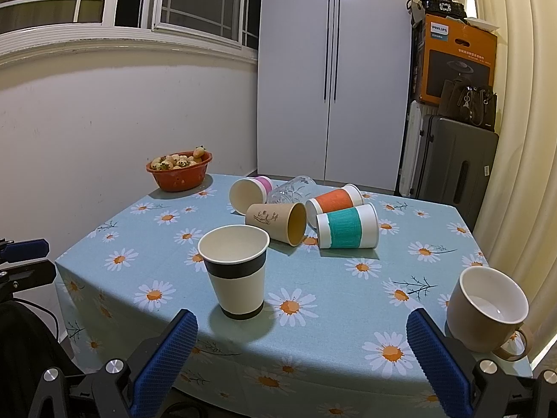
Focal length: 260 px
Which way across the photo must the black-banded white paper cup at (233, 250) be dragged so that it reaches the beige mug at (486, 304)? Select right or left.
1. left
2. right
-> 2
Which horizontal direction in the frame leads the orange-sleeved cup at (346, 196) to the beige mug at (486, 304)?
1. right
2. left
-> 1
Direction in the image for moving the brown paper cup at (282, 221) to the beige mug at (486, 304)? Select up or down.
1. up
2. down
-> 2
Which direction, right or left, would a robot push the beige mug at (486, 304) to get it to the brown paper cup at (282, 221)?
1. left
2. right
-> 1
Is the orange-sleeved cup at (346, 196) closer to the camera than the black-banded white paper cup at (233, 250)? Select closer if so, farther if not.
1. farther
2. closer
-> 1
